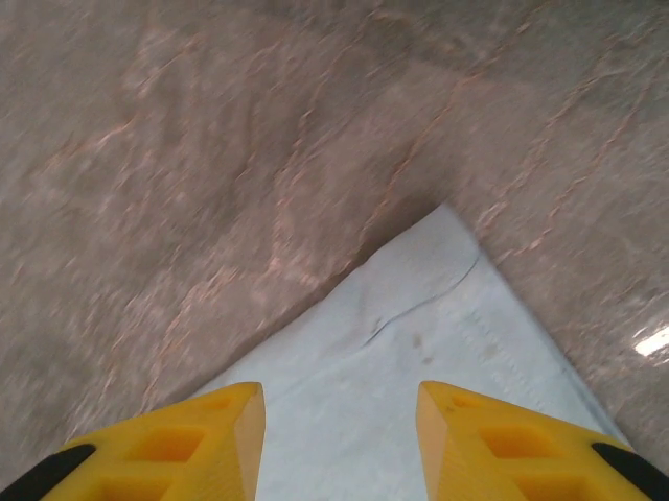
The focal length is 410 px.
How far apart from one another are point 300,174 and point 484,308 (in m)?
0.08

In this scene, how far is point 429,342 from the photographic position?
140mm

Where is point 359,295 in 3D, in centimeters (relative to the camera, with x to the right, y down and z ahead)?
(0.7, 1.7, 14.2)

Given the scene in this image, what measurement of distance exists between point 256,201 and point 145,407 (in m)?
0.10

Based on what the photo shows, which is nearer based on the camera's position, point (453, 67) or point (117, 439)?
point (117, 439)

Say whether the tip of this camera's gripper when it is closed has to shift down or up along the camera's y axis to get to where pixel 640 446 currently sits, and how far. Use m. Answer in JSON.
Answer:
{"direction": "down", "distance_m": 0.031}

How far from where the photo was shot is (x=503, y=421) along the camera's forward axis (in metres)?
0.07

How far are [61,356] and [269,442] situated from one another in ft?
0.31

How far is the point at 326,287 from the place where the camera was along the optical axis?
0.14 meters

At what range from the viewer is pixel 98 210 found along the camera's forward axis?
0.15m

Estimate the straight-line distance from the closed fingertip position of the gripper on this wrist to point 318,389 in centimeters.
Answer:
6.0

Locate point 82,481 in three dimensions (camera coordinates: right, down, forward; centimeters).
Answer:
(-3.5, 3.2, 5.5)

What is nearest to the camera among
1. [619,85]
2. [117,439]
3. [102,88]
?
[117,439]

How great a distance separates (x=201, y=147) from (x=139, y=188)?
29mm

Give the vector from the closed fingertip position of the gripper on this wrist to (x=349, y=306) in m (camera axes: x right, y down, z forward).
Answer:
(0.003, -0.014, 0.049)

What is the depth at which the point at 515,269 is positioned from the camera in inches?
5.17

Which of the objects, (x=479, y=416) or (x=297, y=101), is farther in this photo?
(x=297, y=101)

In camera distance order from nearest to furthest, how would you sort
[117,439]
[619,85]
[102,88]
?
[117,439]
[619,85]
[102,88]

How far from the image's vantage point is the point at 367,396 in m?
0.15

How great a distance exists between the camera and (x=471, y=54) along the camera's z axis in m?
0.12

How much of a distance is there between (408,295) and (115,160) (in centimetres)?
11.6

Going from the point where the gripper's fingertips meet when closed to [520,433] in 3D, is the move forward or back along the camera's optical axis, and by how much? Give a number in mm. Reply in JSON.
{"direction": "back", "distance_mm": 23}

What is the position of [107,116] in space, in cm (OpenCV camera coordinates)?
(-8.4, -4.7, 14.6)

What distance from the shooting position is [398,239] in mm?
136

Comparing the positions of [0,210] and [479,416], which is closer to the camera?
[479,416]

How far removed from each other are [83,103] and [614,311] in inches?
7.68

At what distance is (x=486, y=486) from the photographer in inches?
2.13
